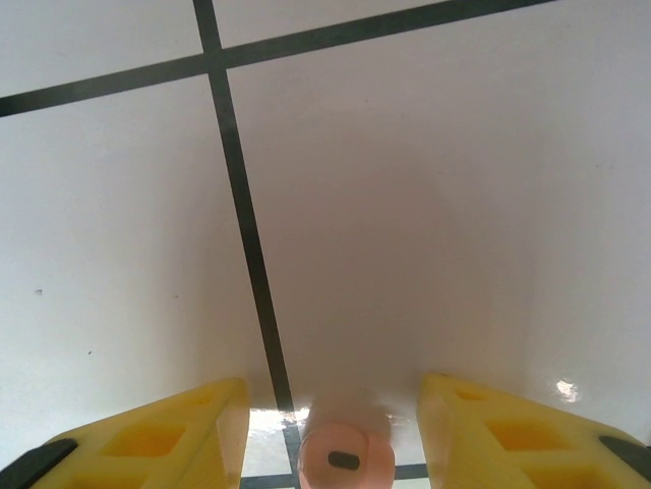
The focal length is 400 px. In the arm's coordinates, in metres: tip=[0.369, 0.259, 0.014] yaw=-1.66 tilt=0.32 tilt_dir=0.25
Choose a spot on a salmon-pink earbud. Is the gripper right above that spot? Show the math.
Salmon-pink earbud: at (347, 458)
Spot straight below the gripper: (334, 393)
Gap right in the picture ≈ 0.004 m
Gap up in the picture ≈ -0.010 m
Picture right, in the arm's axes = (cos(yaw), sin(yaw)) = (cos(-1.66), sin(-1.66)) = (-0.089, -0.996)
Picture up, in the arm's axes = (-sin(yaw), cos(yaw)) = (0.996, -0.089)
Move = gap right · picture right + gap up · picture up = 0.004 · (-0.089, -0.996) + (-0.010) · (0.996, -0.089) = (-0.010, -0.003) m
New position = tip + move = (0.369, 0.259) + (-0.010, -0.003) = (0.359, 0.256) m
Distance to move = √((-0.010)² + (-0.003)²) = 0.010 m
Lined up (within 0.02 m)? 0.010 < 0.02, so yes
